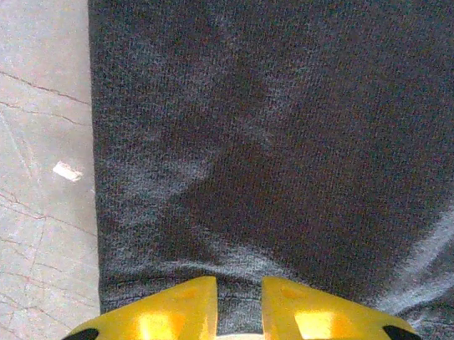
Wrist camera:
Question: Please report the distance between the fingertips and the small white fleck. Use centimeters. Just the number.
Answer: 6.0

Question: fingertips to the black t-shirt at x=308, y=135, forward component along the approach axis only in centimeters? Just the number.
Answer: 1.6

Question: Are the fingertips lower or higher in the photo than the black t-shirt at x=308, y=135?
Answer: lower

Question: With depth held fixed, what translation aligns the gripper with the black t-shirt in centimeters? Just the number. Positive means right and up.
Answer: 1.9, 4.2

